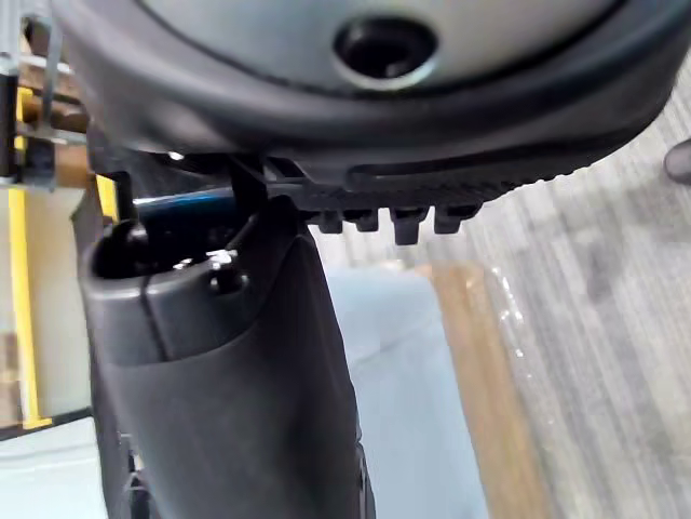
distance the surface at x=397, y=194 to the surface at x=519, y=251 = 65.5 cm
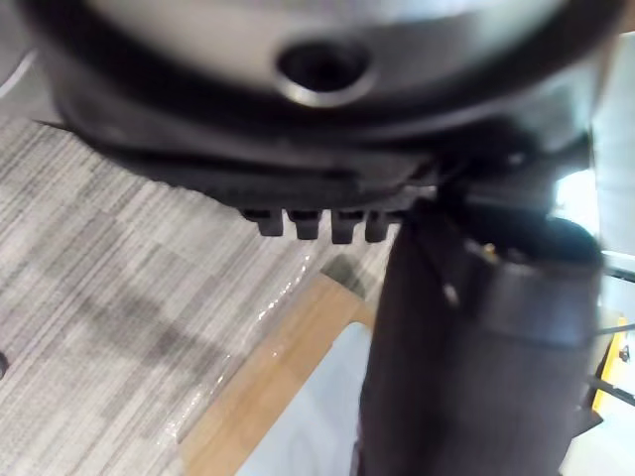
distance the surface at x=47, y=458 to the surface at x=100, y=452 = 10.0 cm
